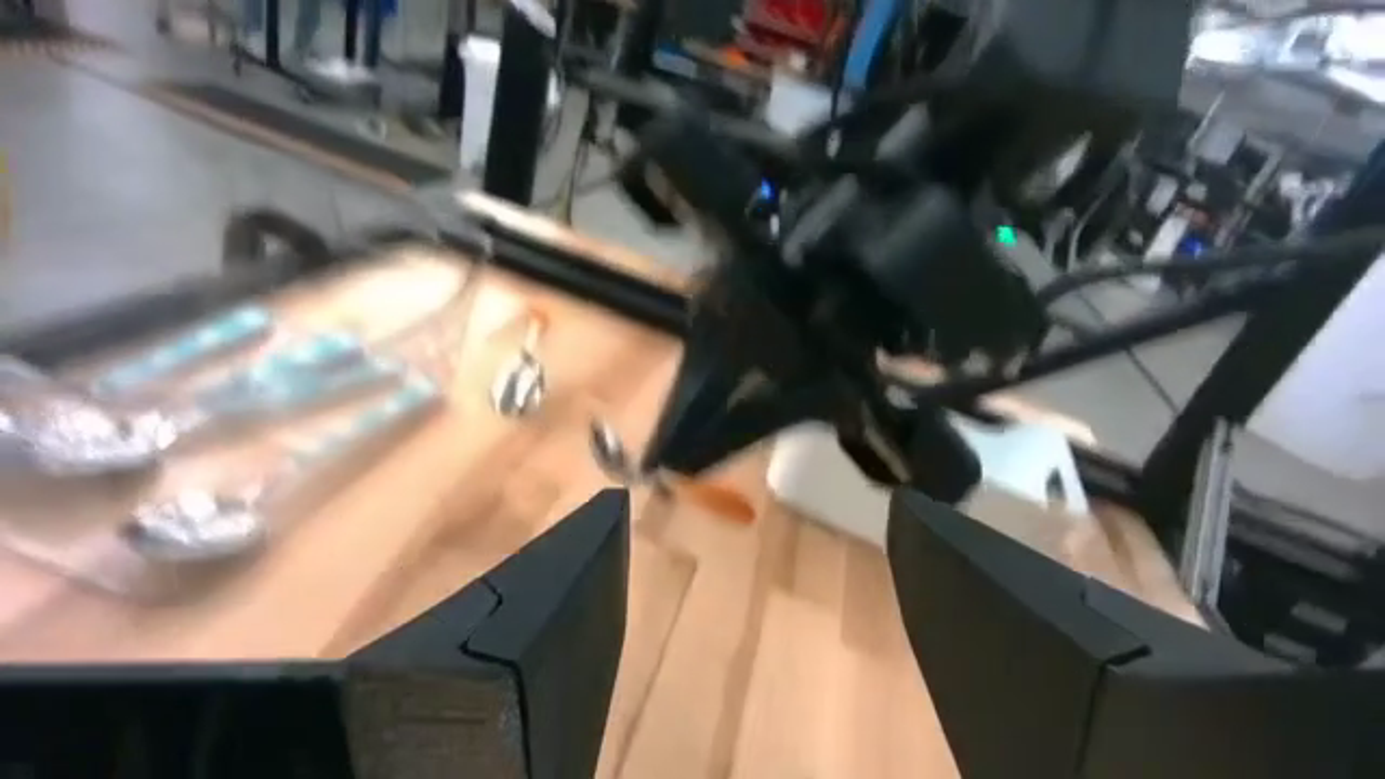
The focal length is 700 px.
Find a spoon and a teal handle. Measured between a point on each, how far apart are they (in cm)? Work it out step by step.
Spoon: pixel (719, 498), depth ≈ 46.5 cm
Teal handle: pixel (239, 327), depth ≈ 45.0 cm
Difference in the image plane ≈ 33.1 cm
Depth difference = 46.5 − 45.0 = 1.5 cm
Straight-line distance = √(difference in the image plane² + depth difference²) = √(33.1² + 1.5²) = 33.1 cm
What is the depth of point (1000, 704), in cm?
7.5
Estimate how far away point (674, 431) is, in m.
0.254
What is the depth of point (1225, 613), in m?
0.642
